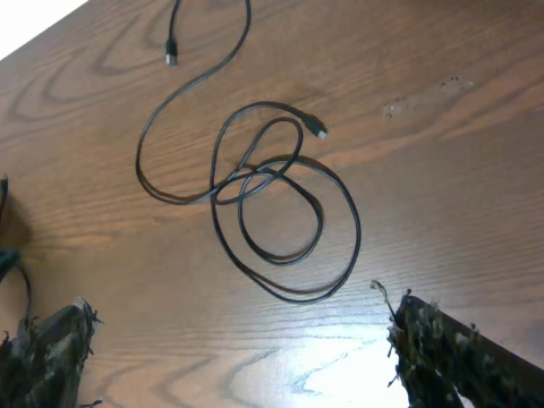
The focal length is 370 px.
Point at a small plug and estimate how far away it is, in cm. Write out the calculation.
Location: (315, 125)
Edges: (306, 116), (326, 136)
Apparent size = √((326 − 306)² + (136 − 116)²) = 28 px
Actual size ≈ 3.2 cm
Distance from the camera = focal length × actual size ÷ apparent size = 370 × 3.2 ÷ 28 = 42.3 cm
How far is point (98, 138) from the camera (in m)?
0.534
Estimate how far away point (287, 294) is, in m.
0.421
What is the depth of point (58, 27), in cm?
56.3
